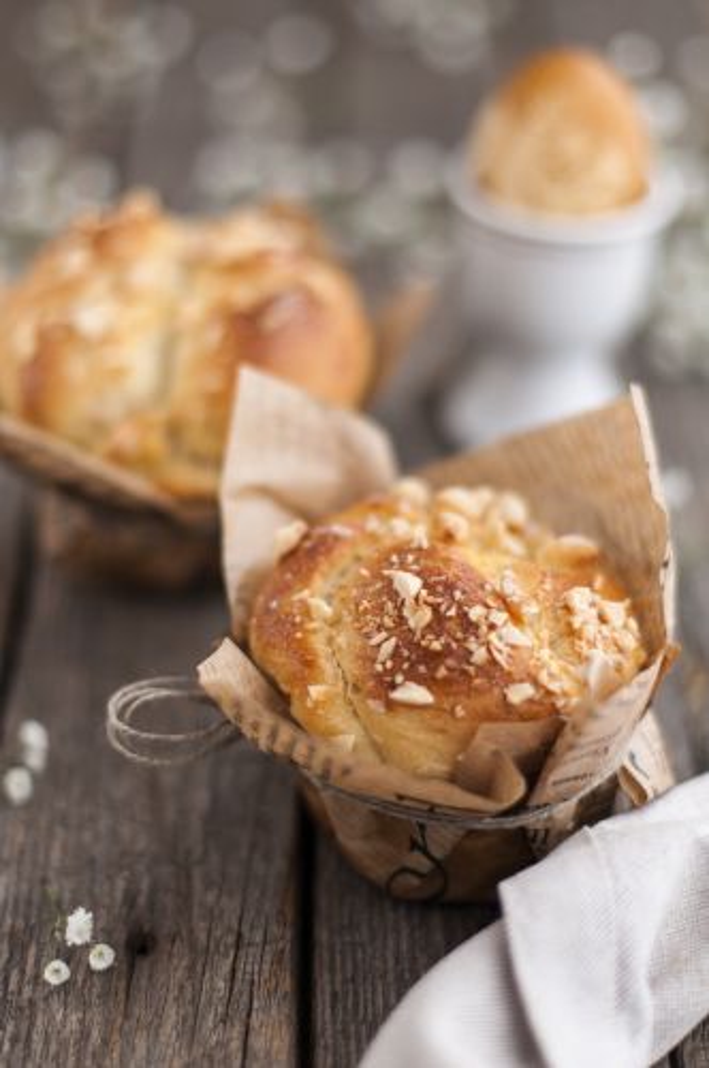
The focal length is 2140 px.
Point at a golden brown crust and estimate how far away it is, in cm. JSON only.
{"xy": [438, 622], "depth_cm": 40.6}
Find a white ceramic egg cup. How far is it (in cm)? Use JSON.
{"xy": [547, 306], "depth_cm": 54.8}
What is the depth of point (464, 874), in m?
0.417
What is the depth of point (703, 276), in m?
0.603
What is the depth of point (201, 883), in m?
0.433
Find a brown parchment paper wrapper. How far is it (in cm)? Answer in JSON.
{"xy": [498, 759], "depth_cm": 39.3}
